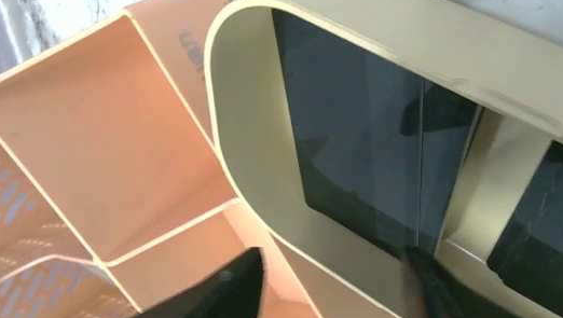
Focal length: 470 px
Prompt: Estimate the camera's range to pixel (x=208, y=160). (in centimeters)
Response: Around 24.7 centimeters

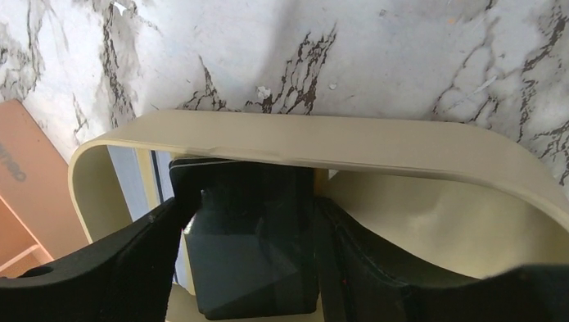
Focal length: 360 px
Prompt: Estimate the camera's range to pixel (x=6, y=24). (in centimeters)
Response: Around 18.2 centimeters

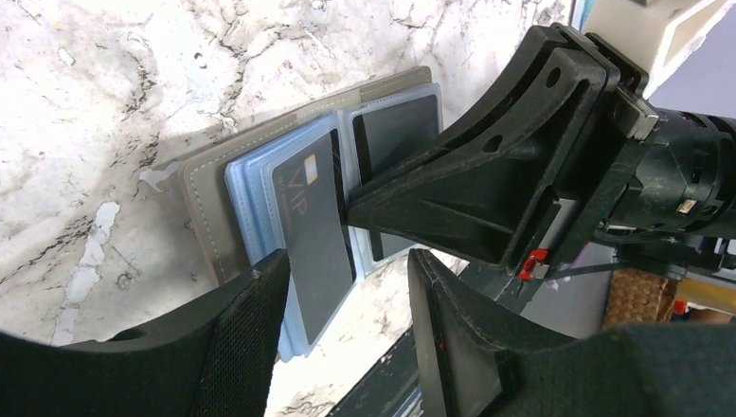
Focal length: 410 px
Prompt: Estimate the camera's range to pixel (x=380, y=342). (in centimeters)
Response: Around 27.0 centimeters

